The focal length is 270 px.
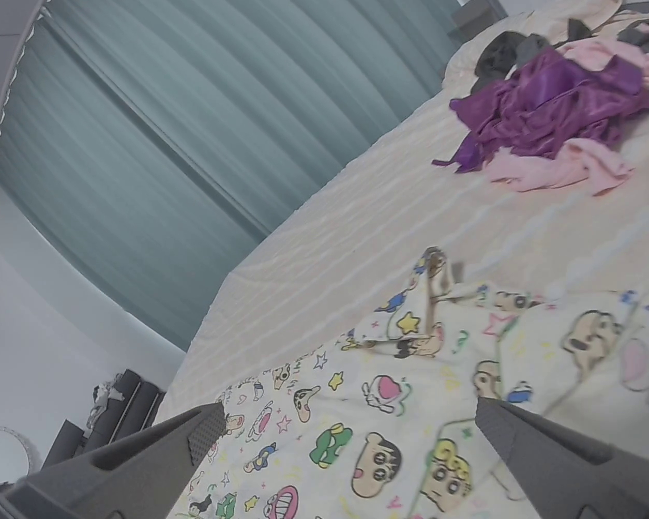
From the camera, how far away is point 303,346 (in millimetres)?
401

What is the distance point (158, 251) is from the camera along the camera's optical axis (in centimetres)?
178.9

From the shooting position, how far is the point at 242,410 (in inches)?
15.37

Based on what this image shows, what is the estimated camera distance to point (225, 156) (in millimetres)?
1461

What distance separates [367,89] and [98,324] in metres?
2.640

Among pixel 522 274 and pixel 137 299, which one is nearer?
pixel 522 274

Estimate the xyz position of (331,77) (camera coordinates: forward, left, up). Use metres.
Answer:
(1.236, -0.026, 0.937)

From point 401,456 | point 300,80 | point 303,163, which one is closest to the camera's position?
point 401,456

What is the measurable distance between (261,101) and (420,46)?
91.8 cm

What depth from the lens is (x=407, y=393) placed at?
0.210 m

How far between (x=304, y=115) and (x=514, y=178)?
129.6 cm

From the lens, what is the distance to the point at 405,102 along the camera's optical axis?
1273 mm

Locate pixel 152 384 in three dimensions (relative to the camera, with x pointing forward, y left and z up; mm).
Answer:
(1949, 1492, -1046)

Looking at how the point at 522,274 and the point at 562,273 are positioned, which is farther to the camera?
the point at 522,274

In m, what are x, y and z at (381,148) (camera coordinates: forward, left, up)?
(0.948, -0.210, 0.417)

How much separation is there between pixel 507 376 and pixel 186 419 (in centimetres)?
18.9

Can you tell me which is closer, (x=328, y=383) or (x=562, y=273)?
(x=562, y=273)

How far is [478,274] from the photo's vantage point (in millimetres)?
246

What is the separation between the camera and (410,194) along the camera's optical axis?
49.2cm

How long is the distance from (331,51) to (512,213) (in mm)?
1366

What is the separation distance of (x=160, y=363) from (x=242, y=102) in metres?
2.207

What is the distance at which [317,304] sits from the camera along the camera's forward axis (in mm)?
460

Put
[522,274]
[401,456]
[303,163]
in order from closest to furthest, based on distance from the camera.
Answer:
[401,456], [522,274], [303,163]
